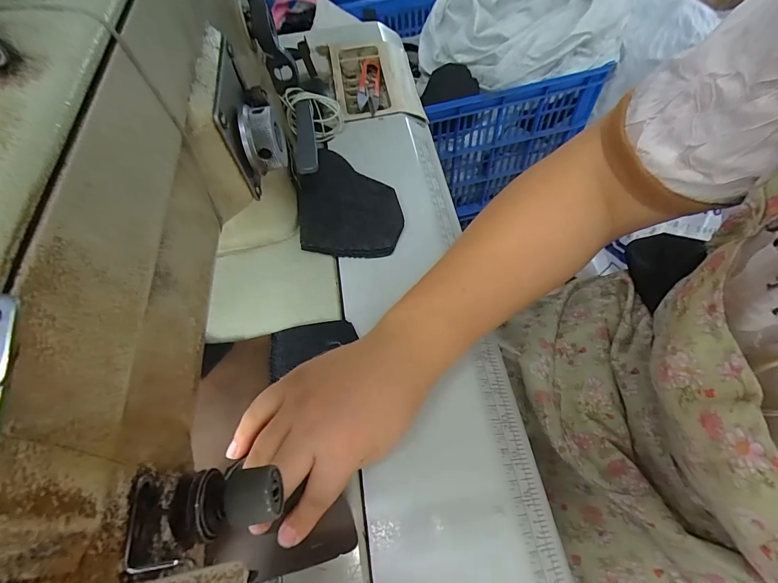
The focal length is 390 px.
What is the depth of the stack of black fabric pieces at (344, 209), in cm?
37.2
